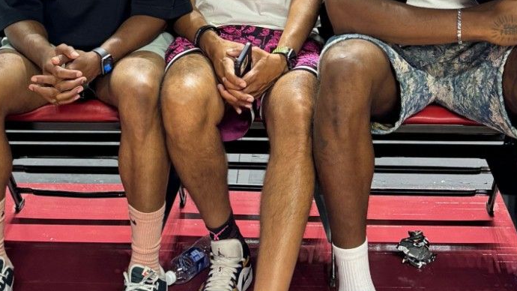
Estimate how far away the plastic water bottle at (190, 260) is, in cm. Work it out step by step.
Edge pixels: (169, 283), (210, 251)
True span ≈ 14.7 cm
Span in pixels = √((210 - 169)² + (283 - 251)²) = 52 px
Focal length ≈ 1030 px
Distance = focal length × true span / span in pixels = 1030 × 14.7 / 52 = 291.2 cm
